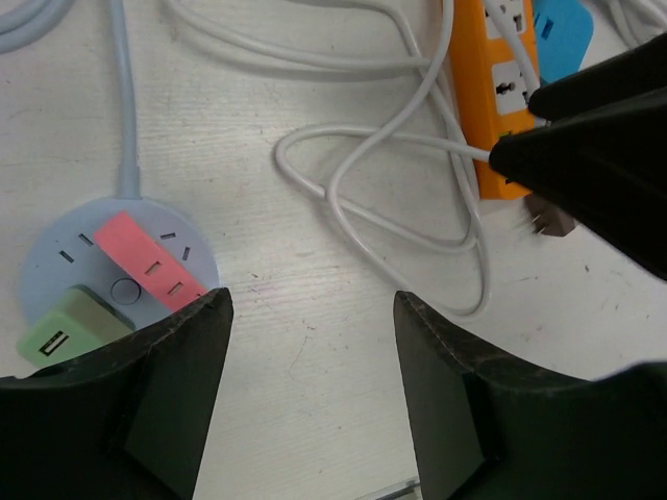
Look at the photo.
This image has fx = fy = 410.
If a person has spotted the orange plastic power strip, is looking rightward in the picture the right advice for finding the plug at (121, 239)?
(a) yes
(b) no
(b)
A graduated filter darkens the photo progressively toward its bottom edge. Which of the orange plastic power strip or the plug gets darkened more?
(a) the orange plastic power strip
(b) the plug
(b)
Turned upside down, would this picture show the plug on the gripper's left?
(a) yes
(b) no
(b)
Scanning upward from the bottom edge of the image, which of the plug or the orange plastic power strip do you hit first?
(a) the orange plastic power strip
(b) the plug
(b)
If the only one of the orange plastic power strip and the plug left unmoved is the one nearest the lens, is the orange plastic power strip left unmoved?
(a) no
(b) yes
(a)
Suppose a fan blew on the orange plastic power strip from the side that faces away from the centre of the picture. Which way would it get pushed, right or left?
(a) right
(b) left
(b)
